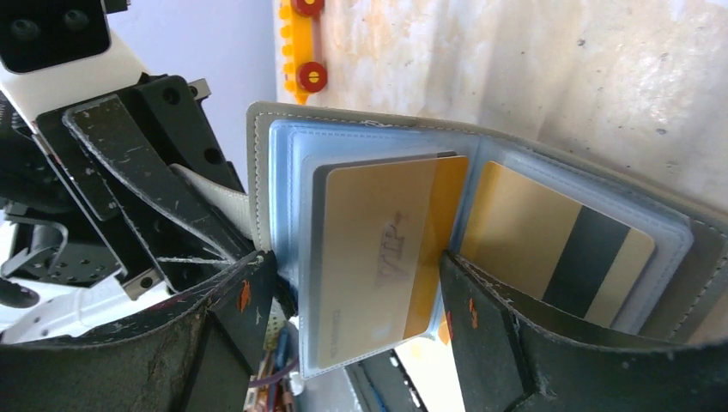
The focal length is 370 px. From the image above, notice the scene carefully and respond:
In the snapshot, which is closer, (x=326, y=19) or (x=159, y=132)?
(x=159, y=132)

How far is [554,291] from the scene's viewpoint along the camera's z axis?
11.4 cm

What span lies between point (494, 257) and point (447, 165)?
37 mm

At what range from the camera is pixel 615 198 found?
0.096 m

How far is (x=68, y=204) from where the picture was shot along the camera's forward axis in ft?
0.773

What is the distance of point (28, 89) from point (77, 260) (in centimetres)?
15.4

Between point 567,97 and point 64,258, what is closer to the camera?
point 567,97

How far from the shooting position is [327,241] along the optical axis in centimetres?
12.3

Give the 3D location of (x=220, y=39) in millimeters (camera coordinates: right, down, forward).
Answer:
(-219, -256, 560)

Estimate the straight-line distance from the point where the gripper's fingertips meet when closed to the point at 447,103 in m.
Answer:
0.088

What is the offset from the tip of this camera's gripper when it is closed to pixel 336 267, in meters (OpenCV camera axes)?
(-0.005, 0.000, -0.020)

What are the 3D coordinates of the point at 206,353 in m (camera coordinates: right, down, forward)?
(-0.038, 0.035, 0.088)

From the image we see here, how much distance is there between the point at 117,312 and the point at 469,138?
0.390 metres

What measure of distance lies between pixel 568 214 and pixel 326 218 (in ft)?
0.236

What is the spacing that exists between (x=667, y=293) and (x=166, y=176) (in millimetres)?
182

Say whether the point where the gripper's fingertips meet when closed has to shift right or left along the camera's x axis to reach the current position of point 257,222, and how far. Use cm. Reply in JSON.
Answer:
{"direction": "left", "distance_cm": 3.7}

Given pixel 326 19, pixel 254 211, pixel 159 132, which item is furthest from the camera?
pixel 326 19

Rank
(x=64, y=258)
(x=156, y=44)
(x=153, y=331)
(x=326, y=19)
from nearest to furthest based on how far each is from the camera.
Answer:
1. (x=153, y=331)
2. (x=64, y=258)
3. (x=326, y=19)
4. (x=156, y=44)

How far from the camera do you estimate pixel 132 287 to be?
0.623 feet

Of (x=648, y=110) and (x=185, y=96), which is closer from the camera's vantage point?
(x=648, y=110)

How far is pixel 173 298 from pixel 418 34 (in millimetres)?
168

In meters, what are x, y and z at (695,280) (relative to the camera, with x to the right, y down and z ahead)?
(0.082, 0.018, 0.091)

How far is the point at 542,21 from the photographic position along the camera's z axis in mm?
122

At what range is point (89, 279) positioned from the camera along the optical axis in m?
0.284

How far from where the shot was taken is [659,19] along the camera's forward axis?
91mm

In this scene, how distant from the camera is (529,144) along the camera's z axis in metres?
0.134

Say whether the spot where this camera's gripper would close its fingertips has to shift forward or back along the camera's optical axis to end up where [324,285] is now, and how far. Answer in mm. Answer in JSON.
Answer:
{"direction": "back", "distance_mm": 19}
